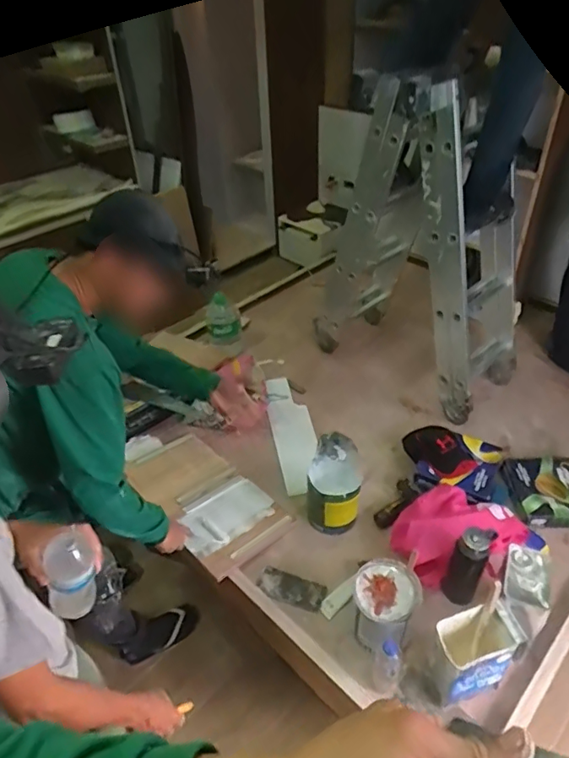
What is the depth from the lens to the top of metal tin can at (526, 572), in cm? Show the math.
Opposite edges: (526, 546), (526, 604)
Actual size parallel to the image plane ~ 13.7 cm
Size in pixels = 604 - 546 = 58 px
Focal length ~ 520 px
Distance from the camera = focal length * actual size / size in pixels = 520 * 13.7 / 58 = 122.8 cm
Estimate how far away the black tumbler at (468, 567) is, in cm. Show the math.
Opposite edges: (481, 529), (453, 604)
Actual size parallel to the image plane ~ 20.8 cm
Size in pixels = sqrt((481 - 453)**2 + (604 - 529)**2) = 80 px
Distance from the camera = focal length * actual size / size in pixels = 520 * 20.8 / 80 = 135.2 cm
